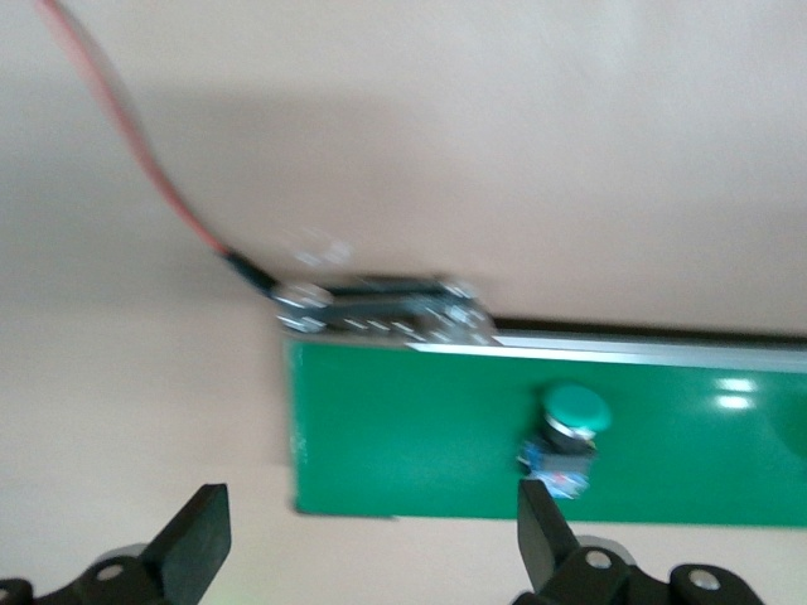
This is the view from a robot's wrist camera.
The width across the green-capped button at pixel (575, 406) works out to 3 centimetres.
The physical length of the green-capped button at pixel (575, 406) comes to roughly 5 centimetres.
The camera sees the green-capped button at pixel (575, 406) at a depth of 32 centimetres.
